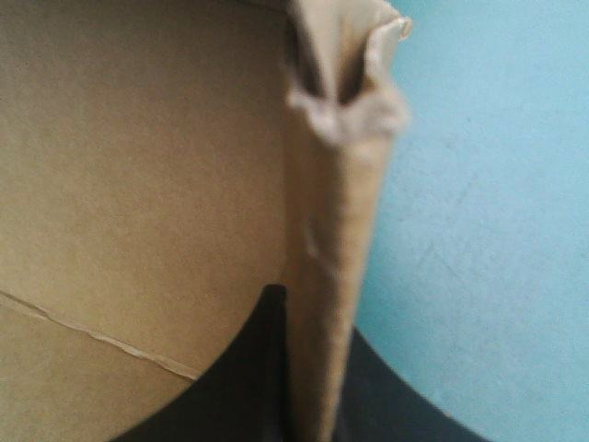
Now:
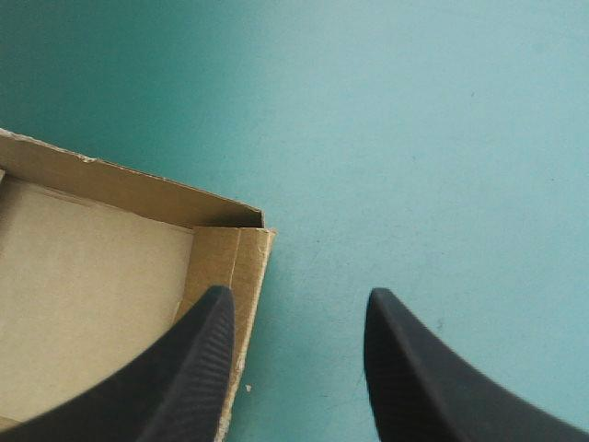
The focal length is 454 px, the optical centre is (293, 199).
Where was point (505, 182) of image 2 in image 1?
out of view
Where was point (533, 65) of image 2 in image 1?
out of view
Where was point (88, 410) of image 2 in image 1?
on the gripper
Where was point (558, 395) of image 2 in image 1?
out of view
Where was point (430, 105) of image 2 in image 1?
out of view
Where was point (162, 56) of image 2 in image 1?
out of view
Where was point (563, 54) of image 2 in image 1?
out of view
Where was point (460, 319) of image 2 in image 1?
out of view
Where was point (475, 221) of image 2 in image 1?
out of view
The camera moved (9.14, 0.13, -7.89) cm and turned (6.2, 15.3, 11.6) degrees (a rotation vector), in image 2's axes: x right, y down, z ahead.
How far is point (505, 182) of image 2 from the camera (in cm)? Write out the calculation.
In image 1: out of view, so can't triangulate
Estimated depth ≈ 40.1 cm
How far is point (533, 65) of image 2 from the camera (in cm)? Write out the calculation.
In image 1: out of view, so can't triangulate
Estimated depth ≈ 43.0 cm
